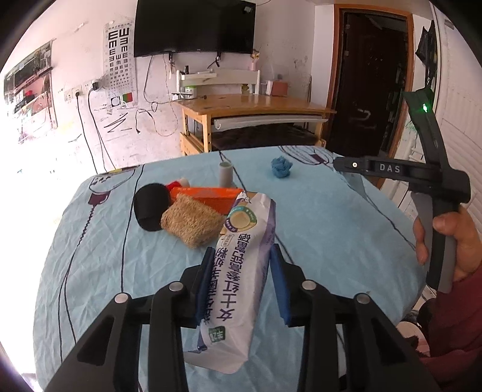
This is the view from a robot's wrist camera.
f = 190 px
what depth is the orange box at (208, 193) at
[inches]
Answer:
8.8 in
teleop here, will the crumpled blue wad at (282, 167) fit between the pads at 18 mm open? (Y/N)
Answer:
N
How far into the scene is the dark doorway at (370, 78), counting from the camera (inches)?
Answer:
53.5 in
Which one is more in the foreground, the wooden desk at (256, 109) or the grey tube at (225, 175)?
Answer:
the grey tube
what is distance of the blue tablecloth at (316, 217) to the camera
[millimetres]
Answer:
231 mm
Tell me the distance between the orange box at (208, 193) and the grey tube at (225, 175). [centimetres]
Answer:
3.4 cm
